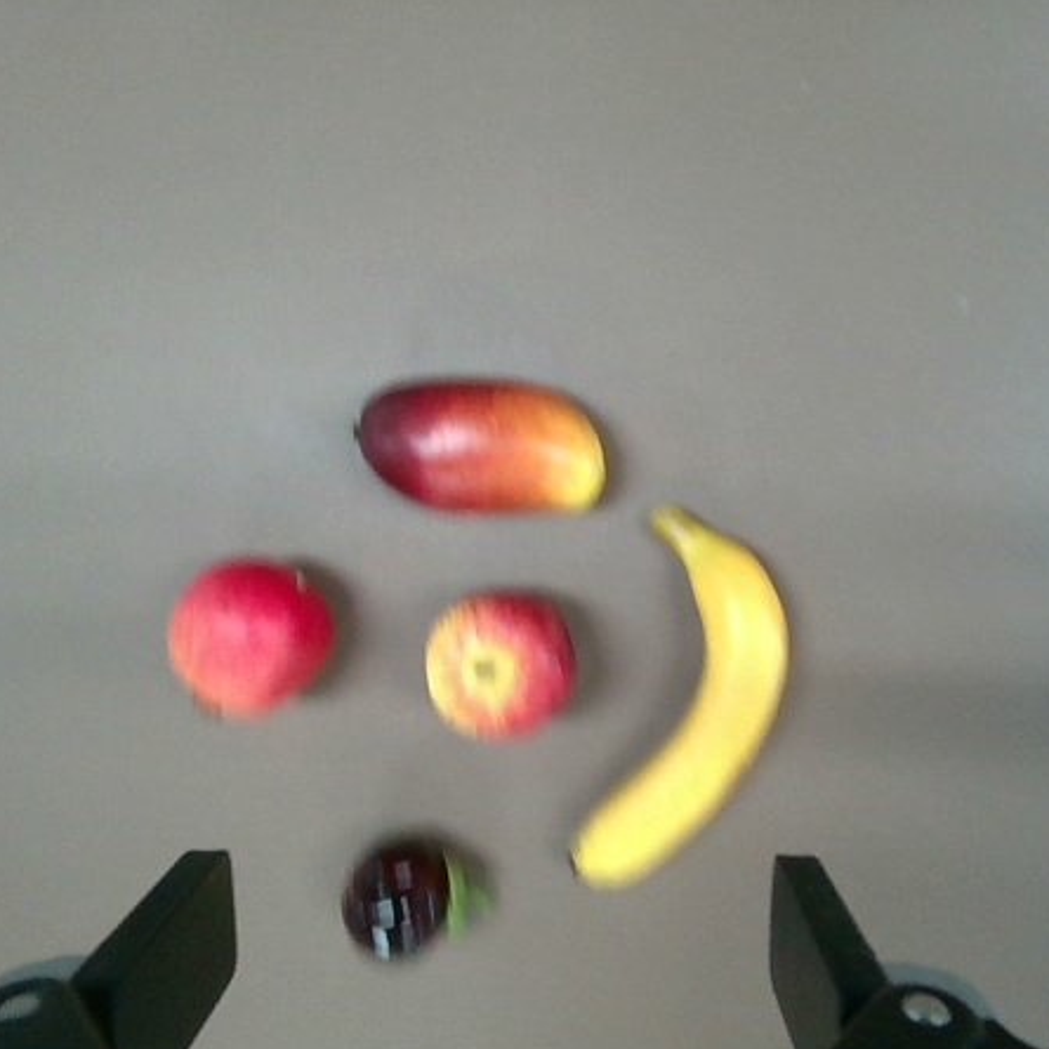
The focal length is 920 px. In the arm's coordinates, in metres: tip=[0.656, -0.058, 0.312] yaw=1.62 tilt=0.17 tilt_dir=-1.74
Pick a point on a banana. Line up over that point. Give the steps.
Banana: at (680, 788)
Going straight down, the gripper lands at: (643, 645)
Offset right in the picture ≈ 0.020 m
Offset up in the picture ≈ -0.063 m
Picture right, in the arm's axes = (cos(yaw), sin(yaw)) = (cos(1.62), sin(1.62)) = (-0.049, 0.999)
Picture up, in the arm's axes = (-sin(yaw), cos(yaw)) = (-0.999, -0.049)
Move = offset right × picture right + offset up × picture up = 0.020 × (-0.049, 0.999) + (-0.063) × (-0.999, -0.049) = (0.062, 0.023) m
Target = tip + move = (0.656, -0.058) + (0.062, 0.023) = (0.718, -0.035) m
Distance to move = √(0.062² + 0.023²) = 0.066 m
Lined up before the move (within 0.02 m)? 0.066 ≥ 0.02, so no
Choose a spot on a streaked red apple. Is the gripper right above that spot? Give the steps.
Streaked red apple: at (251, 628)
Going straight down, the gripper lands at: (643, 645)
Offset right in the picture ≈ -0.181 m
Offset up in the picture ≈ 0.018 m
Picture right, in the arm's axes = (cos(yaw), sin(yaw)) = (cos(1.62), sin(1.62)) = (-0.049, 0.999)
Picture up, in the arm's axes = (-sin(yaw), cos(yaw)) = (-0.999, -0.049)
Move = offset right × picture right + offset up × picture up = -0.181 × (-0.049, 0.999) + 0.018 × (-0.999, -0.049) = (-0.009, -0.182) m
Target = tip + move = (0.656, -0.058) + (-0.009, -0.182) = (0.647, -0.240) m
Distance to move = √((-0.009)² + (-0.182)²) = 0.182 m
Lined up (within 0.02 m)? 0.182 ≥ 0.02, so no
